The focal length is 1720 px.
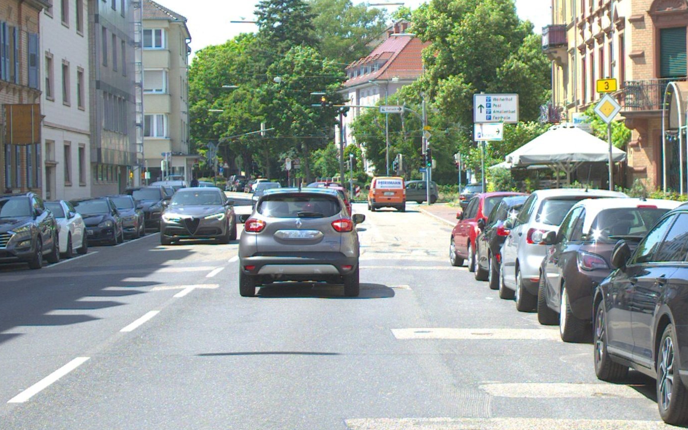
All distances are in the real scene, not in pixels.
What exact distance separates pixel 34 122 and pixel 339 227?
3161 centimetres

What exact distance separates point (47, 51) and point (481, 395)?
46.7m

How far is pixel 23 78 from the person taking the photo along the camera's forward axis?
54.0m

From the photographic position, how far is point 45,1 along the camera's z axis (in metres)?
57.4

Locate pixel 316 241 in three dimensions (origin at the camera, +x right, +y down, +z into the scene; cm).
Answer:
(-38, 36, 2395)

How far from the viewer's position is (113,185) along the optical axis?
74.1 metres

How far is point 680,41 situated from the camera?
2175 inches

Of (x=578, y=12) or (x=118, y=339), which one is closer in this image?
(x=118, y=339)

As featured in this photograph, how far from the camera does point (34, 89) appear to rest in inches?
2205

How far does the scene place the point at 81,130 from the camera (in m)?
65.2

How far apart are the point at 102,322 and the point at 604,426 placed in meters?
9.89

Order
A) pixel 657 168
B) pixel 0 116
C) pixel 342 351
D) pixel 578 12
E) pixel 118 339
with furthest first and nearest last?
pixel 578 12 → pixel 657 168 → pixel 0 116 → pixel 118 339 → pixel 342 351

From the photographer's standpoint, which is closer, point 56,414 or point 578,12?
point 56,414

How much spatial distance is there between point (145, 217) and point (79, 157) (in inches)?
400

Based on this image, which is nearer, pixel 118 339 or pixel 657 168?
pixel 118 339

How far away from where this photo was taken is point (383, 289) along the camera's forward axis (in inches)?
1043

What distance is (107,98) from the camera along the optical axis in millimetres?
72259

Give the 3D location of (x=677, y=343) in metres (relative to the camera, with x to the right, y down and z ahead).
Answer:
(2.21, 0.85, 11.38)

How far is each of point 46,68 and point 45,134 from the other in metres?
4.56

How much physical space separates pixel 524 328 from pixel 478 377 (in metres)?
5.38

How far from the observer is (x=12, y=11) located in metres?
52.9

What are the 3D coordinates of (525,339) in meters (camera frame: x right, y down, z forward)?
(1.90, 1.29, 17.92)

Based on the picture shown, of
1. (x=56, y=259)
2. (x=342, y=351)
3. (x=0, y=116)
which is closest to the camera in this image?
(x=342, y=351)
